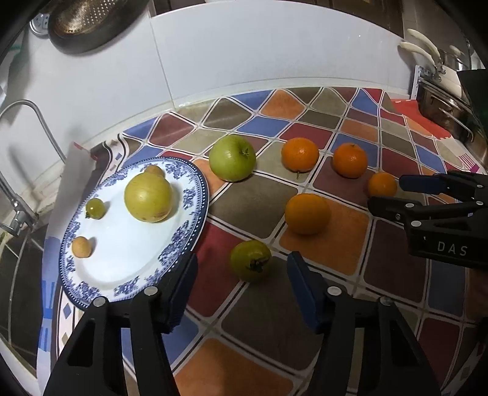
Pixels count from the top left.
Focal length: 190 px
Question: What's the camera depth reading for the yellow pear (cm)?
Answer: about 15.3 centimeters

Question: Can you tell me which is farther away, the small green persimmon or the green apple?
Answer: the green apple

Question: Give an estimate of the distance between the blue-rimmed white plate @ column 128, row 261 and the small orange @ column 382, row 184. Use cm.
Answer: about 25.4 centimeters

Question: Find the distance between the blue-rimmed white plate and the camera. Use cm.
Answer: about 15.0 centimeters

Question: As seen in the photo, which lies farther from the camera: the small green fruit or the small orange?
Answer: the small green fruit

